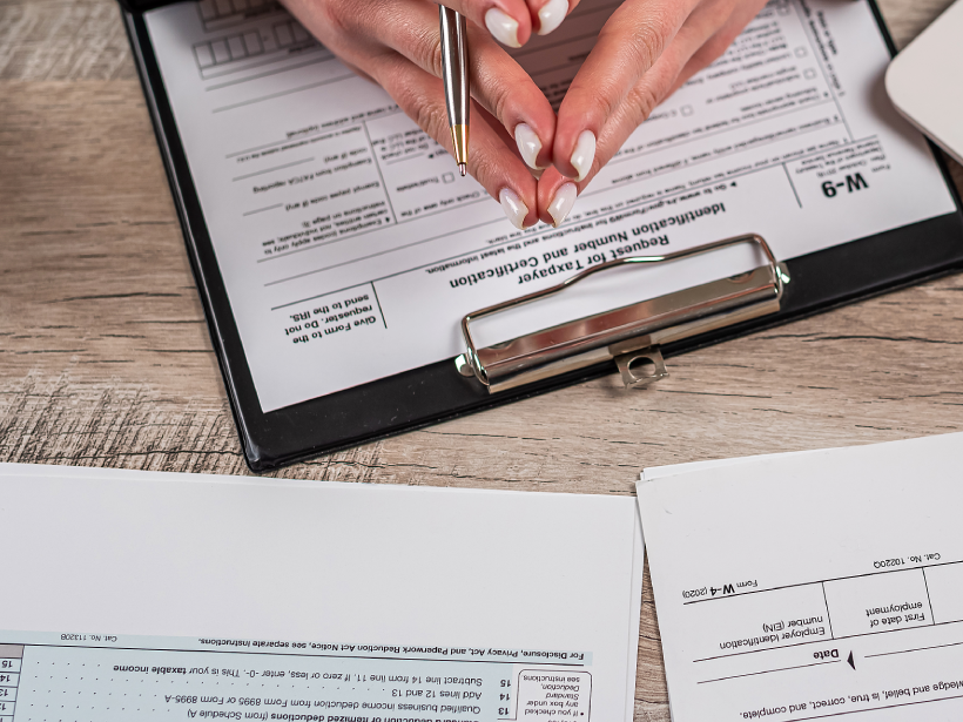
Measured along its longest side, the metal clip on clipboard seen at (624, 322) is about 10 centimeters.
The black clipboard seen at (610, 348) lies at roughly 45 centimeters from the camera.
